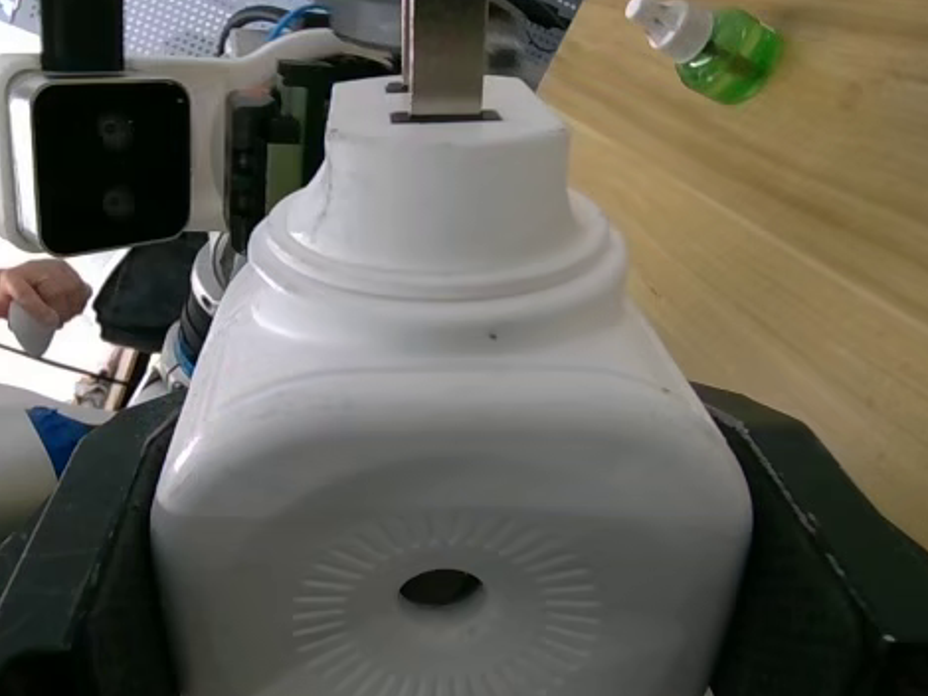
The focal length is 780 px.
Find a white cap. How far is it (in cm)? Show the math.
Position in the image: (671, 24)
Endpoints: (627, 10), (708, 41)
Size in pixels = sqrt((708 - 627)^2 + (41 - 10)^2) = 87 px
Physical size: about 4.5 cm
Depth = focal length * physical size / size in pixels = 780 * 4.5 / 87 = 40.3 cm
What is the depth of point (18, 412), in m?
0.37
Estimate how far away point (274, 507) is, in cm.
6.6
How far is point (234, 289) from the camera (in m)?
0.09
